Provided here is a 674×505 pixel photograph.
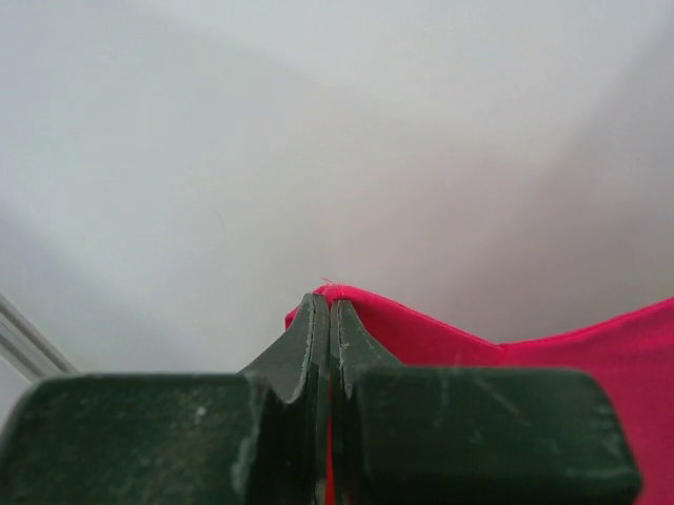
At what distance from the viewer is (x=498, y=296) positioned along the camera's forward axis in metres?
0.58

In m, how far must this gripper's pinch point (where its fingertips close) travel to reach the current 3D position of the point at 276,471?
0.10

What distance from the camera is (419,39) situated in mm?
390

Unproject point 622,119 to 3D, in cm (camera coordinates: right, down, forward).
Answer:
(32.9, -15.6, 47.2)

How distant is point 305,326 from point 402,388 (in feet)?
0.26

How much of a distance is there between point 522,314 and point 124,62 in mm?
584

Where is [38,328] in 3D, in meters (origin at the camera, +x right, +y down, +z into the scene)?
(-0.345, 0.085, 0.471)

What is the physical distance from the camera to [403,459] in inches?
1.19

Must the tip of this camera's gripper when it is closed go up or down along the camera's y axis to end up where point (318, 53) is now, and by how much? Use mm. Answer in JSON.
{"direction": "up", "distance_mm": 204}

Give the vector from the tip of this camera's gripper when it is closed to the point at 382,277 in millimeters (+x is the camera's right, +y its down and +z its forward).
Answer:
(60, 10, 376)

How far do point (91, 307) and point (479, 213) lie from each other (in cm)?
47.0

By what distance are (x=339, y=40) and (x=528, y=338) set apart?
515mm

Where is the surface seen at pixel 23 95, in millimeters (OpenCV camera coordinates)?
(-270, -137, 351)

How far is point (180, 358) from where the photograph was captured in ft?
1.76

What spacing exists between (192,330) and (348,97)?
0.33 meters

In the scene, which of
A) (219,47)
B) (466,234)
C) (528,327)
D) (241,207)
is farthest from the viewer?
(528,327)

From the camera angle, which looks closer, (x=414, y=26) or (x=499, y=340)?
(x=414, y=26)

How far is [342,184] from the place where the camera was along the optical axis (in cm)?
45.0

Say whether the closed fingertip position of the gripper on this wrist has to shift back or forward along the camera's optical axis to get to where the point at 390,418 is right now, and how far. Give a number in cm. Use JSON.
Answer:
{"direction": "back", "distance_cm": 11.7}

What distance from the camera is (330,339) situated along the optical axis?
10.1 centimetres

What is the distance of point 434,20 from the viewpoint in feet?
1.26

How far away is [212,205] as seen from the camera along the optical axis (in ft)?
1.43

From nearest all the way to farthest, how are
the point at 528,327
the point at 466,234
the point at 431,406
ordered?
1. the point at 431,406
2. the point at 466,234
3. the point at 528,327

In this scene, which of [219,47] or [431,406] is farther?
[219,47]

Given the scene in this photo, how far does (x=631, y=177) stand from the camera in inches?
20.30

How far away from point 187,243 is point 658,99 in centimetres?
55.6
